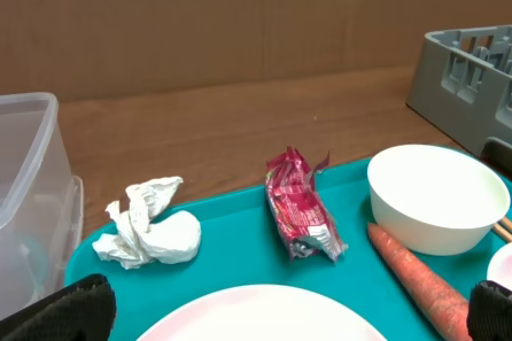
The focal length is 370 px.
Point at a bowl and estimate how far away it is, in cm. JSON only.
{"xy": [441, 198], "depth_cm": 35.0}
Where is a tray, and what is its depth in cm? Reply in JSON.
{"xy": [241, 258], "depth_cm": 31.1}
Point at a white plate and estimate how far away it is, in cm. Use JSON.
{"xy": [272, 326], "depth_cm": 25.0}
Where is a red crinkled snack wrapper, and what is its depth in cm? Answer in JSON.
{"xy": [308, 231], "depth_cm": 32.4}
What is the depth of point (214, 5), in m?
0.547
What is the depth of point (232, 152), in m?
0.451
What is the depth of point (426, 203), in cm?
34.6
